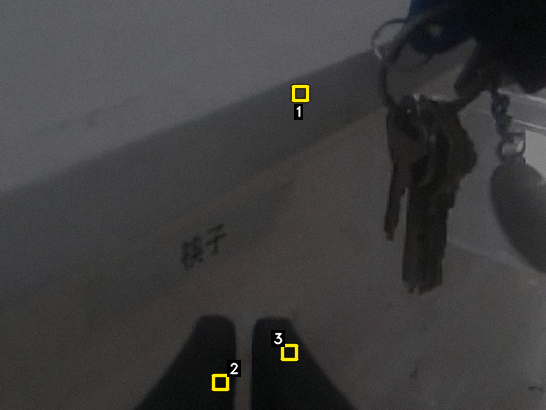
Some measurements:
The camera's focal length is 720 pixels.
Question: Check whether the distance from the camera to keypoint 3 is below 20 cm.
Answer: yes

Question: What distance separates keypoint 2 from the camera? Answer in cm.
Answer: 9.0 cm

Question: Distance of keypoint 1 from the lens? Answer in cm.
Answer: 14.4 cm

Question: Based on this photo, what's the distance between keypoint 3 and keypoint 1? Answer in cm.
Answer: 6.3 cm

